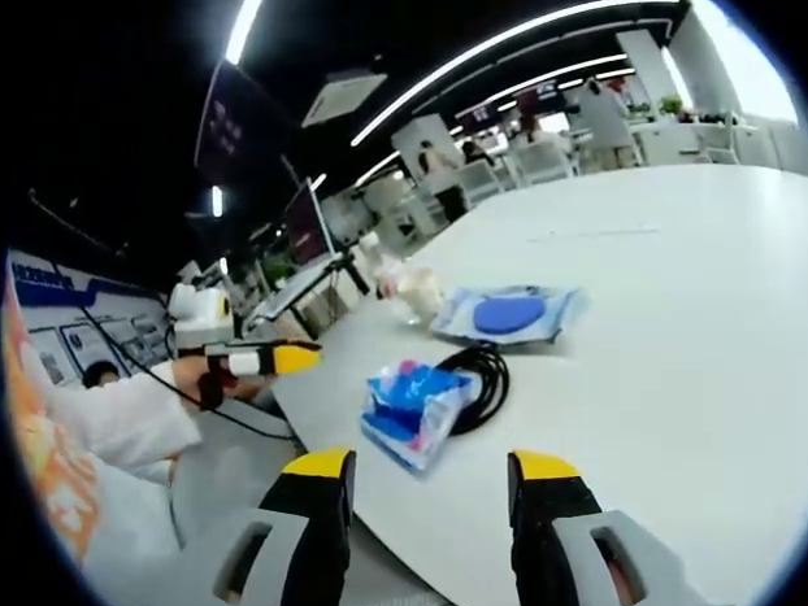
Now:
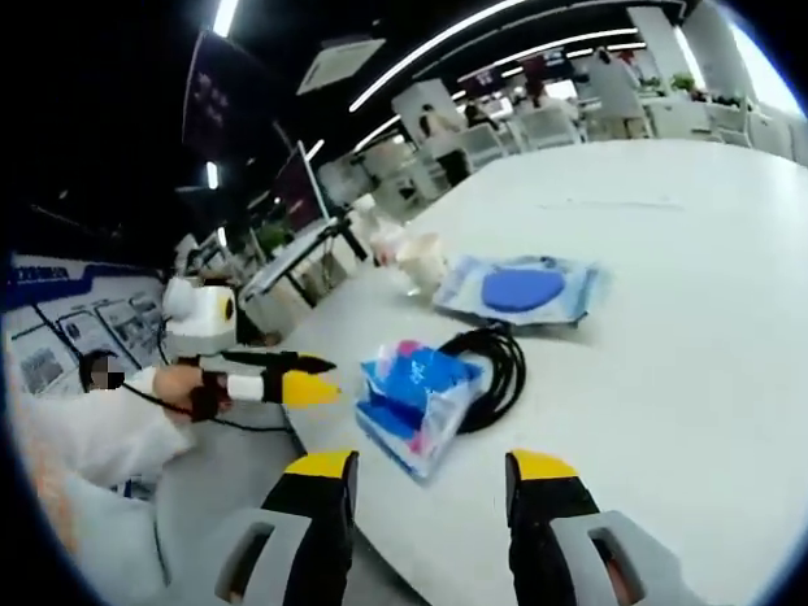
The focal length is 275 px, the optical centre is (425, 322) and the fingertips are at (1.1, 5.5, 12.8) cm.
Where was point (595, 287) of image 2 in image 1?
[570, 307]
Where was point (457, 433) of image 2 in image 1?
[450, 434]
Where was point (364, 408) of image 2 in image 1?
[369, 418]
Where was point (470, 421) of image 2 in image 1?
[461, 424]
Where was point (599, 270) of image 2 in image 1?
[576, 294]
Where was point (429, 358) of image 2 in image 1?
[427, 374]
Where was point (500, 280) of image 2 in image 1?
[489, 308]
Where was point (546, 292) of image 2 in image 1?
[528, 315]
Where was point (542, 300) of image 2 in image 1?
[525, 322]
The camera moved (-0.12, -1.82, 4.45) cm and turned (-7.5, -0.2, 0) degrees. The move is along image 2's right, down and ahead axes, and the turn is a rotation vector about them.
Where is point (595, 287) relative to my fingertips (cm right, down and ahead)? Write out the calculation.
Same point in image 1: (570, 307)
Lens distortion: too large to triangulate
Estimated depth ≈ 22.9 cm
Right of the camera ≈ 16.5 cm
Down from the camera ≈ -3.4 cm
From the fingertips = (right, down, depth) - fingertips = (16.5, -3.4, 22.9) - (1.1, 5.5, 12.8) = (15.4, -8.9, 10.1) cm
Would the fingertips close on that exact spot? no
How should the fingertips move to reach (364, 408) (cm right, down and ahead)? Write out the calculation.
Same point in image 1: (369, 418)
Lens distortion: too large to triangulate
Estimated depth ≈ 28.3 cm
Right of the camera ≈ -6.7 cm
Down from the camera ≈ 9.3 cm
From the fingertips = (right, down, depth) - fingertips = (-6.7, 9.3, 28.3) - (1.1, 5.5, 12.8) = (-7.8, 3.8, 15.5) cm
Would the fingertips close on that exact spot? no
